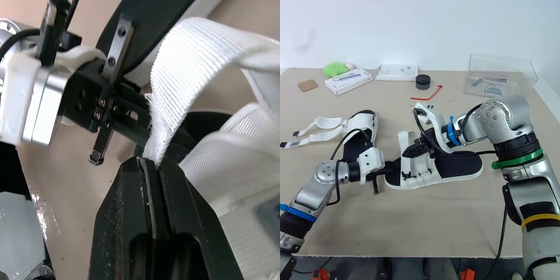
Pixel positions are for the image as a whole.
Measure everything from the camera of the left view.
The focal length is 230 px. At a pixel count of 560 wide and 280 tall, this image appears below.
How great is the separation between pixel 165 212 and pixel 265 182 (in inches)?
2.82

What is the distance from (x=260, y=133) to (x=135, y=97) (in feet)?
0.277

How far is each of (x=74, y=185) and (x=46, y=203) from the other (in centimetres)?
5.2

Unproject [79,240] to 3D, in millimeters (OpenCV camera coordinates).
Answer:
(-64, 106, 237)

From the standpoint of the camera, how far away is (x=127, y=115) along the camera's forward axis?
0.565ft

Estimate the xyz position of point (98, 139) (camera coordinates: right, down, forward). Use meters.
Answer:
(-0.036, 0.000, 0.194)

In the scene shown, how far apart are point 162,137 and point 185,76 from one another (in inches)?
0.86

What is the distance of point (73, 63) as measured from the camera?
0.155 metres

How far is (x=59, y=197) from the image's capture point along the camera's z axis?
10.41 inches

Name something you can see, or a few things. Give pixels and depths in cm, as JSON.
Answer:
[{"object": "strap", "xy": [197, 64], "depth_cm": 7.1}]

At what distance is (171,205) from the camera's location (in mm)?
64

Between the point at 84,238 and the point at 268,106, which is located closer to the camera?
the point at 268,106

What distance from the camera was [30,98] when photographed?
0.106 m

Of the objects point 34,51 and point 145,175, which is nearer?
point 145,175

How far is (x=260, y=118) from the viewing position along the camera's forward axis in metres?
0.128

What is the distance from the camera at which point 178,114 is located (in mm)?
77

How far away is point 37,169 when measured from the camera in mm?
296

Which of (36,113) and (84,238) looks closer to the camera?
(36,113)
